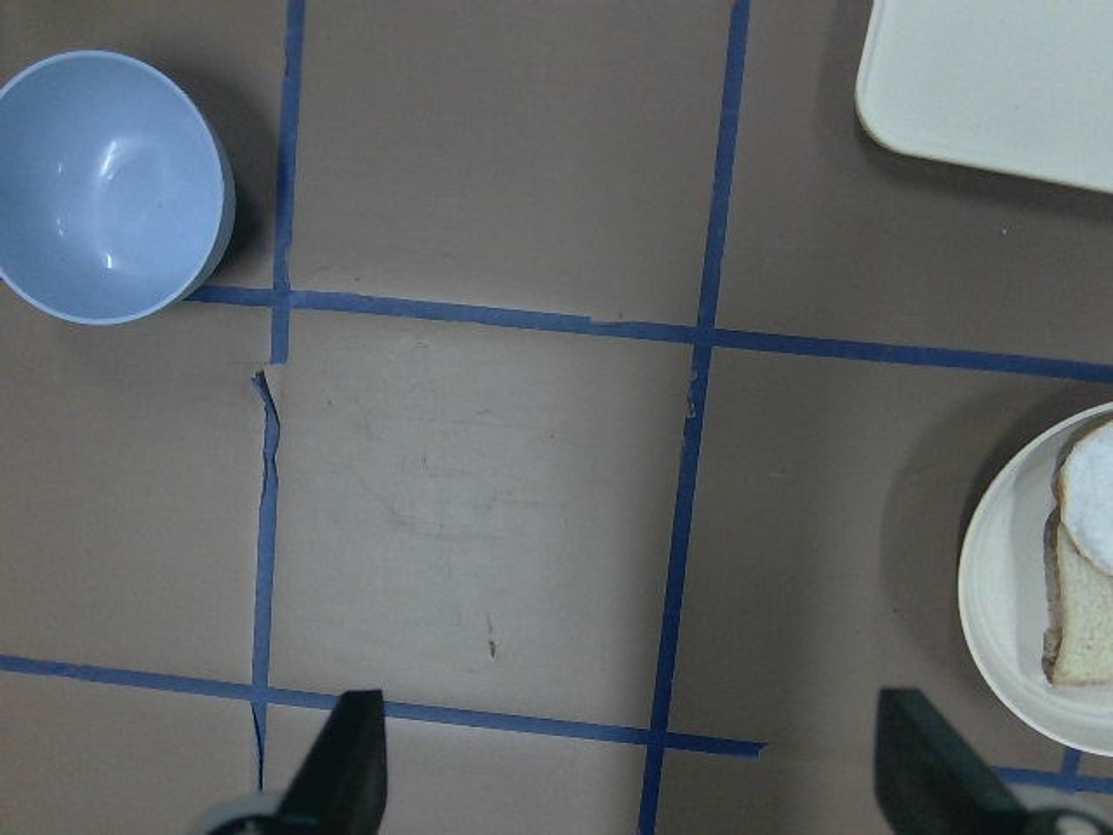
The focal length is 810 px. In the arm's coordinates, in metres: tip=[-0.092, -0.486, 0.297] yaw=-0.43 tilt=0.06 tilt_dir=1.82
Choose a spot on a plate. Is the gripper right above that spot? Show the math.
Plate: pixel (1002, 587)
Going straight down, the gripper lands at: (607, 485)
Offset right in the image ≈ 0.220 m
Offset up in the image ≈ -0.058 m
Image right, in the arm's axes = (cos(yaw), sin(yaw)) = (cos(-0.43), sin(-0.43)) = (0.909, -0.417)
Image up, in the arm's axes = (-sin(yaw), cos(yaw)) = (0.417, 0.909)
Move = offset right × image right + offset up × image up = 0.220 × (0.909, -0.417) + (-0.058) × (0.417, 0.909) = (0.176, -0.144) m
Goal = tip + move = (-0.092, -0.486) + (0.176, -0.144) = (0.084, -0.630) m
Length of the move = √(0.176² + (-0.144)²) = 0.227 m
Lined up (within 0.02 m)? 0.227 ≥ 0.02, so no
